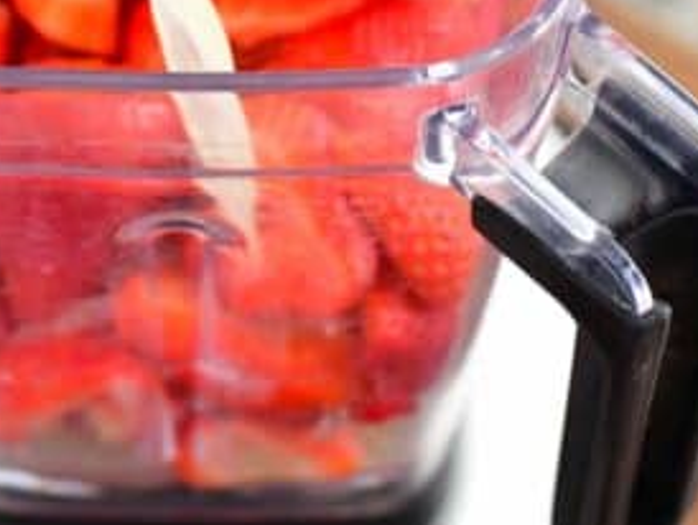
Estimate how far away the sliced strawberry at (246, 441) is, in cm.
76.2
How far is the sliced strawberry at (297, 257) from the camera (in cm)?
70.9
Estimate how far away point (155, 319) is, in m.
0.724
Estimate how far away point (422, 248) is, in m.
0.708
